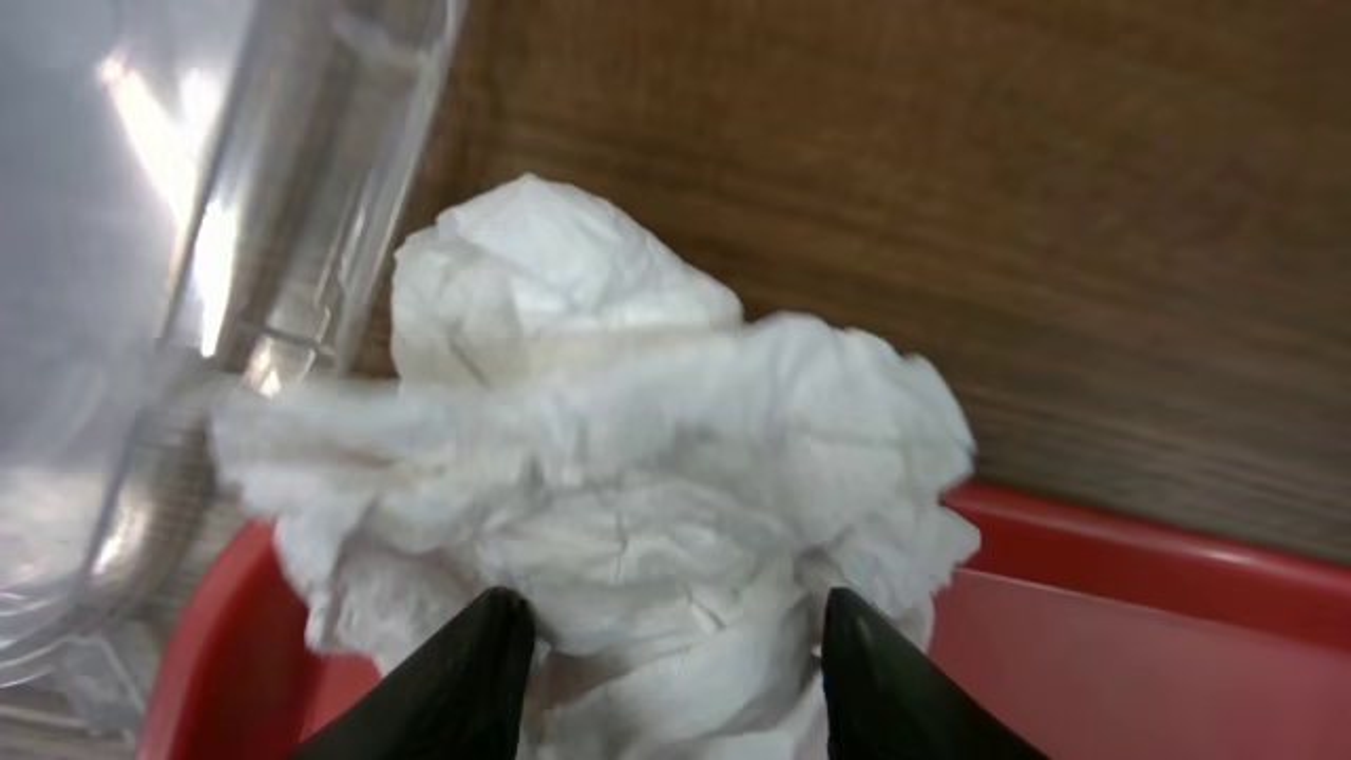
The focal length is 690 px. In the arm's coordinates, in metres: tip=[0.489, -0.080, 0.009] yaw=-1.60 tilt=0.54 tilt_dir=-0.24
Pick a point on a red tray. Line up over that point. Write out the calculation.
Red tray: at (1147, 640)
Where the gripper would land: (670, 624)
Gap right in the image ≈ 0.086 m
Gap up in the image ≈ -0.009 m
Image right, in the arm's axes = (cos(yaw), sin(yaw)) = (cos(-1.60), sin(-1.60)) = (-0.029, -1.000)
Image up, in the arm's axes = (-sin(yaw), cos(yaw)) = (1.000, -0.029)
Move = gap right × image right + gap up × image up = 0.086 × (-0.029, -1.000) + (-0.009) × (1.000, -0.029) = (-0.011, -0.086) m
Goal = tip + move = (0.489, -0.080) + (-0.011, -0.086) = (0.478, -0.166) m
Length of the move = √((-0.011)² + (-0.086)²) = 0.087 m
Lined up before moving (within 0.02 m)? 0.087 ≥ 0.02, so no
